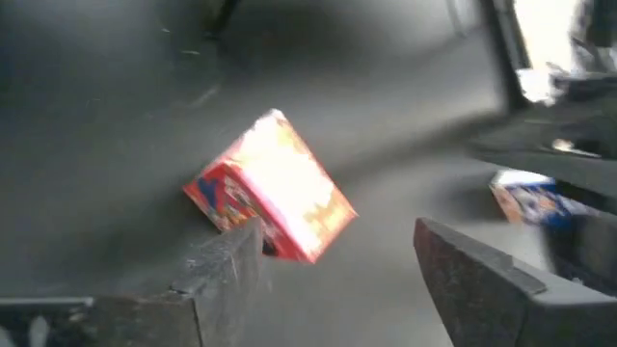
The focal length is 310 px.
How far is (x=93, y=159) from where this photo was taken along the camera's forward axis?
0.717 feet

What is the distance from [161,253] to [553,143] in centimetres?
26.4

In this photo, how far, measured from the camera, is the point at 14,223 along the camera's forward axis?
19.3 centimetres

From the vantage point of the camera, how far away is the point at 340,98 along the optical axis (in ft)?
1.13

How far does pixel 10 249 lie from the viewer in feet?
0.63

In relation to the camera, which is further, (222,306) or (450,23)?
(450,23)

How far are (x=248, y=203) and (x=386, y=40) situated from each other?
32.1 centimetres

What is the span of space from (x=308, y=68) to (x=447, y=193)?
0.25m

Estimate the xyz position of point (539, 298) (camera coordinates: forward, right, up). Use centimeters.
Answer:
(5.7, 4.2, -2.2)

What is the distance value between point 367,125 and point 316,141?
75mm

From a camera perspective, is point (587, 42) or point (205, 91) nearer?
point (587, 42)

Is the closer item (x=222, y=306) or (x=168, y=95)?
(x=222, y=306)

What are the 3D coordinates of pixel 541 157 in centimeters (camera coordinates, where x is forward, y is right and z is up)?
(16.9, 12.6, 1.0)

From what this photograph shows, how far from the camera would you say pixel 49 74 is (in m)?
0.21

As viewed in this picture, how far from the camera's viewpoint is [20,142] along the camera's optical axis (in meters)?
0.20

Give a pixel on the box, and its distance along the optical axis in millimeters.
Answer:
[275,183], 157 millimeters

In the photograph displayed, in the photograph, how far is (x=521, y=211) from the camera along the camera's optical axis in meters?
0.46

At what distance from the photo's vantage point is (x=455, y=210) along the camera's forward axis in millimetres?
424
